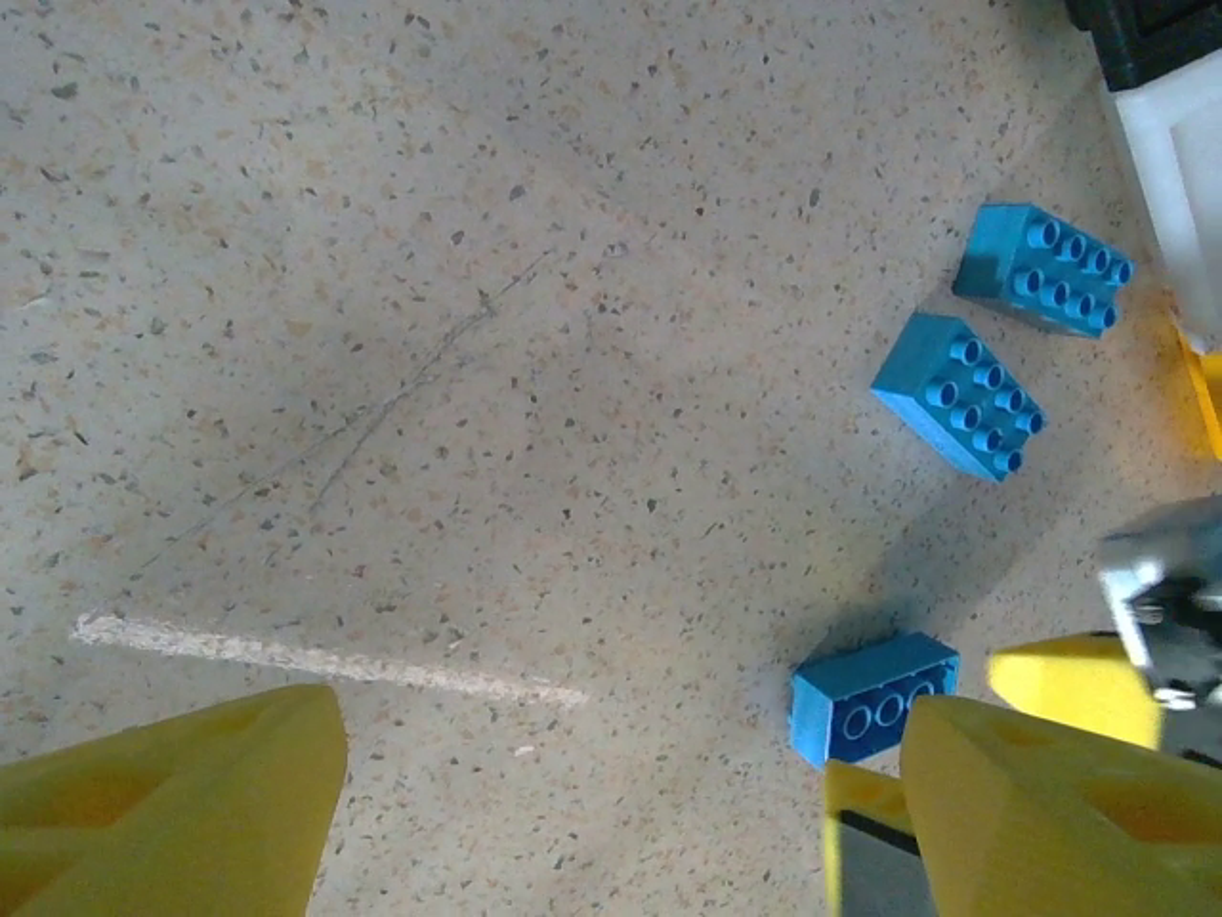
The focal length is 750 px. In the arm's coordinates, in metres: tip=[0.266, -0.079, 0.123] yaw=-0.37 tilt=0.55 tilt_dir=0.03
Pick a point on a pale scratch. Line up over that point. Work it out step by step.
Pale scratch: pixel (325, 661)
Where the gripper would land: (405, 490)
Offset right in the picture ≈ -0.024 m
Offset up in the picture ≈ -0.043 m
Picture right, in the arm's axes = (cos(yaw), sin(yaw)) = (cos(-0.37), sin(-0.37)) = (0.932, -0.362)
Picture up, in the arm's axes = (-sin(yaw), cos(yaw)) = (0.362, 0.932)
Move = offset right × picture right + offset up × picture up = -0.024 × (0.932, -0.362) + (-0.043) × (0.362, 0.932) = (-0.038, -0.031) m
Target = tip + move = (0.266, -0.079) + (-0.038, -0.031) = (0.228, -0.110) m
Distance to move = √((-0.038)² + (-0.031)²) = 0.049 m
Lined up already (within 0.02 m)? 0.049 ≥ 0.02, so no
